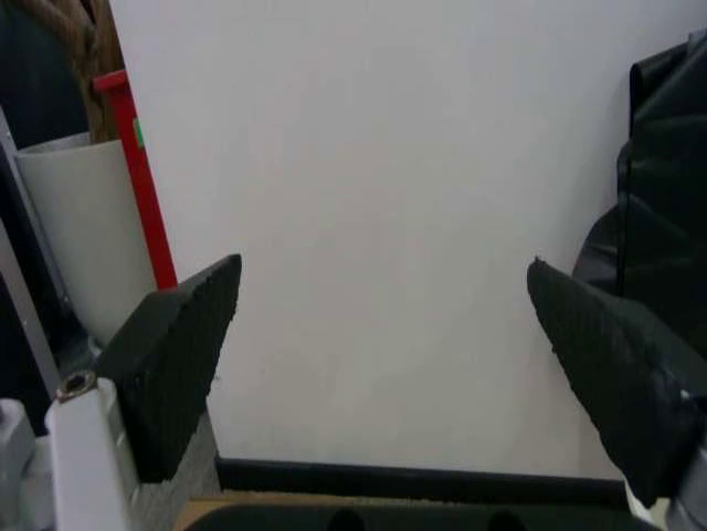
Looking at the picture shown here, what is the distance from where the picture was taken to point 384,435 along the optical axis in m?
0.546

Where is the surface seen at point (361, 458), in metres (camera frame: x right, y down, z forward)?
(0.015, 0.227, 0.567)

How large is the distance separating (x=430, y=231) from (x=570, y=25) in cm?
21.7

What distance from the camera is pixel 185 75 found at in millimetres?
465

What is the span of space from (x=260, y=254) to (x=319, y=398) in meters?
0.189

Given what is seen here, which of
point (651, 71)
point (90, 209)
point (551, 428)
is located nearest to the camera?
point (651, 71)

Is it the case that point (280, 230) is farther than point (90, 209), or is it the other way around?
point (90, 209)

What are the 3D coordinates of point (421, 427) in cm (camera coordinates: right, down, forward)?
(10.2, 17.8, 53.0)

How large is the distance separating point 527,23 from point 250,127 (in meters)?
0.336

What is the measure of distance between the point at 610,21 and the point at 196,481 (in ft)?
2.717

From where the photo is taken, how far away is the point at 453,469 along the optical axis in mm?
538

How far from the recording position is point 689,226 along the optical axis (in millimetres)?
363

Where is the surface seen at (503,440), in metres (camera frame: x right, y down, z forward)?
(0.215, 0.185, 0.508)

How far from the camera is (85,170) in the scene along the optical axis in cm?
70.3

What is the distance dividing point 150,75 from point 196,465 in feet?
1.827

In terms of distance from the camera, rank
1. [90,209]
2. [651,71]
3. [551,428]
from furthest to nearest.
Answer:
[90,209], [551,428], [651,71]

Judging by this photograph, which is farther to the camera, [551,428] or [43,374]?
[43,374]

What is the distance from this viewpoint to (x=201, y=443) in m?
0.761

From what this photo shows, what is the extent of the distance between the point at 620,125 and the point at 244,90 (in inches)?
17.15

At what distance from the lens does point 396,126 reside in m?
0.430

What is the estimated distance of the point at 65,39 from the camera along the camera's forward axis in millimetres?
788

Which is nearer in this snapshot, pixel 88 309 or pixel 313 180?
pixel 313 180

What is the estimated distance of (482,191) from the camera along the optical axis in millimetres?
429
